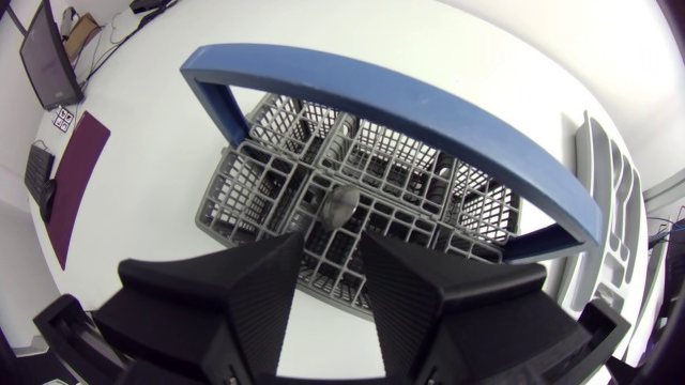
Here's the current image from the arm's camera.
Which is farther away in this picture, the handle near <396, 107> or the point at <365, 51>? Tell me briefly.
I think the point at <365, 51>.
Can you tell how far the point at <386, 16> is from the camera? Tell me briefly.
Looks like 15.4 inches.
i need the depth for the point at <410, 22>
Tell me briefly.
About 15.1 inches.
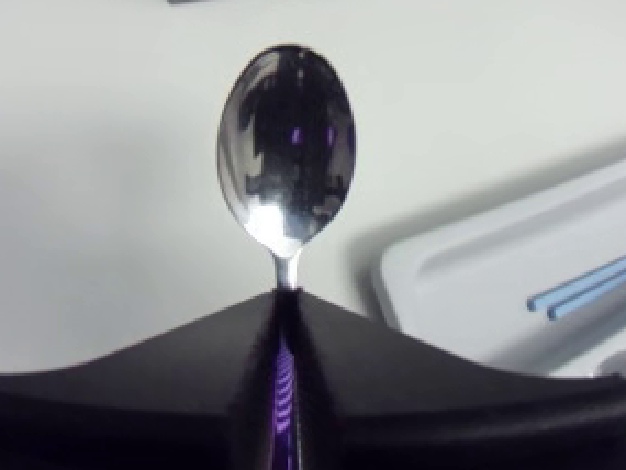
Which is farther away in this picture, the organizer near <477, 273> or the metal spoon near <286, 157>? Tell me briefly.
I think the organizer.
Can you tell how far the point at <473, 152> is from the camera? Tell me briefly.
Looks like 11.2 inches.
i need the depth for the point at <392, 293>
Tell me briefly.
About 8.4 inches.
